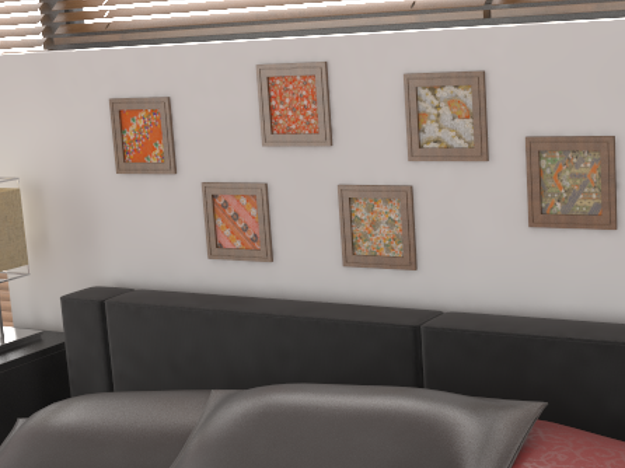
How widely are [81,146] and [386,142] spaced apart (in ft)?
3.13

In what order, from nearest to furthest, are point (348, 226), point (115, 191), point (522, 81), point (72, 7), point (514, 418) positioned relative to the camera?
point (514, 418) < point (522, 81) < point (348, 226) < point (115, 191) < point (72, 7)

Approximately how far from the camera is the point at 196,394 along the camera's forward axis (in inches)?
106

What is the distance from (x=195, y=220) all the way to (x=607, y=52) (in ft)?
3.91

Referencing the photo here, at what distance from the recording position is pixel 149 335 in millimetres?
3156

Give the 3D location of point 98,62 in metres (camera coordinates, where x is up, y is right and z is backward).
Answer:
(0.46, -0.57, -3.33)

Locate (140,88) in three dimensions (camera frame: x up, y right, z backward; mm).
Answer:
(378, -447, -3270)

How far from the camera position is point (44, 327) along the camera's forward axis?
11.9ft

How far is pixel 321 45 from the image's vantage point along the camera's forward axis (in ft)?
9.67

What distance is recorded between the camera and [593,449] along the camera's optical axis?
2.18m

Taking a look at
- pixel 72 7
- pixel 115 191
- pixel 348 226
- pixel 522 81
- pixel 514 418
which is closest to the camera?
pixel 514 418

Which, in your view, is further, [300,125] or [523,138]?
[300,125]

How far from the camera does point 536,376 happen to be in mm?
2589

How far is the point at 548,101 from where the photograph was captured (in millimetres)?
2666

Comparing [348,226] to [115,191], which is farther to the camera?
[115,191]

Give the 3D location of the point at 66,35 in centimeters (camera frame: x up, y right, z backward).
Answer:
(60, -74, -379)

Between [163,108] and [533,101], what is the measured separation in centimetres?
102

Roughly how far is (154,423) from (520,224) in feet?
2.98

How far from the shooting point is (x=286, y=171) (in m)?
3.07

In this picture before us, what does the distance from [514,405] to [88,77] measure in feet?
5.32

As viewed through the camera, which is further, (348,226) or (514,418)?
(348,226)

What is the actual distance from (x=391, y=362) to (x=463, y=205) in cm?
39

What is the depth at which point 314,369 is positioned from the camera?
290cm
